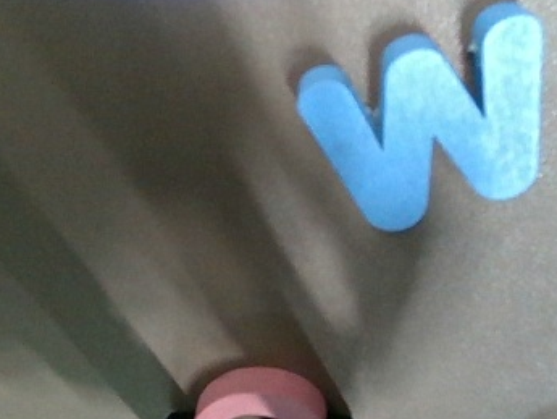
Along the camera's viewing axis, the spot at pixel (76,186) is 120 mm out.
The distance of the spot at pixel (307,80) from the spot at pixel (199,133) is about 23 mm.
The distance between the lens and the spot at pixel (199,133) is 113 mm.
